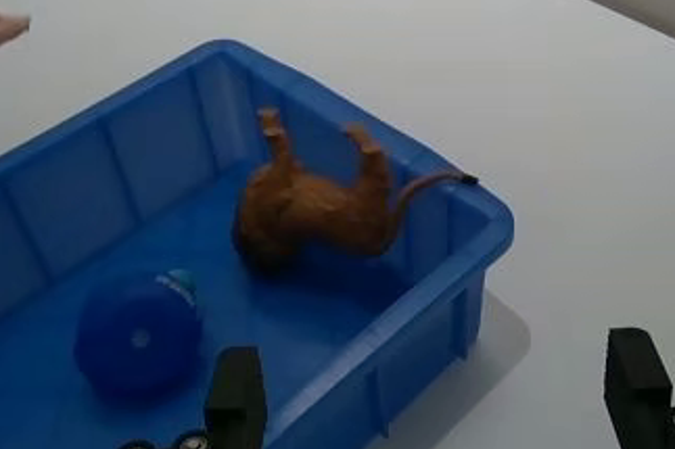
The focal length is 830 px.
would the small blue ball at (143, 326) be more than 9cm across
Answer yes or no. No.
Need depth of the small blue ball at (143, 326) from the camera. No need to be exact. About 31cm.
